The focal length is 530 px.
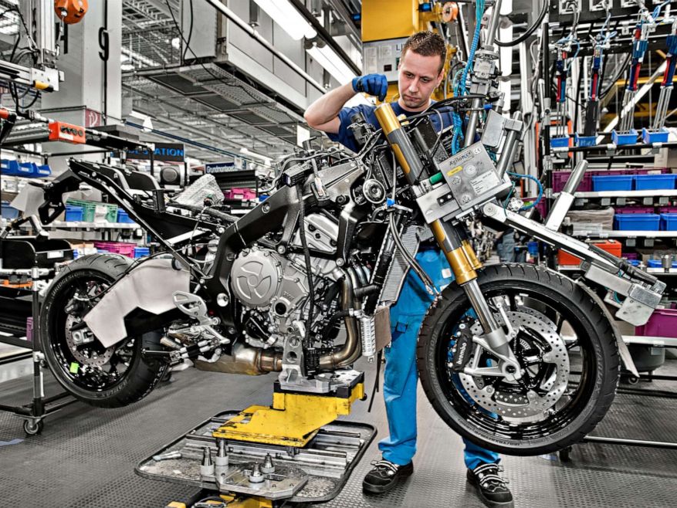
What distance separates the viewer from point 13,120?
313 centimetres

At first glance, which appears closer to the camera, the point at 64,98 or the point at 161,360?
the point at 161,360

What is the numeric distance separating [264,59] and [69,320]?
5953 millimetres

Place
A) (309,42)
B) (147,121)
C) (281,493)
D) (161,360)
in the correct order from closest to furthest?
1. (281,493)
2. (161,360)
3. (309,42)
4. (147,121)

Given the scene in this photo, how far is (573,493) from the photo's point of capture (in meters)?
2.33

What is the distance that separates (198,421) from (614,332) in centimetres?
244

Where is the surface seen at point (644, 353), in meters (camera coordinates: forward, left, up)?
(3.48, -2.00, -0.66)

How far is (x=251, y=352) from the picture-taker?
2.03 m

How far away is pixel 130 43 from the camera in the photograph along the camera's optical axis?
9.23 meters

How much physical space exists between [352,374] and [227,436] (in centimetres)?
54

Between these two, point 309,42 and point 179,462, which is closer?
point 179,462

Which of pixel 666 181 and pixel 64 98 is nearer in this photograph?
pixel 666 181

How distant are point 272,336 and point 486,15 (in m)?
3.03

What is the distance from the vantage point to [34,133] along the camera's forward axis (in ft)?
12.5

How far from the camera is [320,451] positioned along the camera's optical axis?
2103 mm

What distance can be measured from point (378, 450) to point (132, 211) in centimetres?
172

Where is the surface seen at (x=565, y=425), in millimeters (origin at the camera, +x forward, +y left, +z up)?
(1605, -686, -518)

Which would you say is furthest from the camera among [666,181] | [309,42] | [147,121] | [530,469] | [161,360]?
[147,121]

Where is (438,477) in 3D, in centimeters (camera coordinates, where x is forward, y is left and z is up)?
(246, -47, -104)

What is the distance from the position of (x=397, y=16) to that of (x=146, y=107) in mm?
10001

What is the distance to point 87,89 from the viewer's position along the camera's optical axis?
5.73m

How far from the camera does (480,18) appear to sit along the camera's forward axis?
1702 millimetres

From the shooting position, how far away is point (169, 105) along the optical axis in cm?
1229
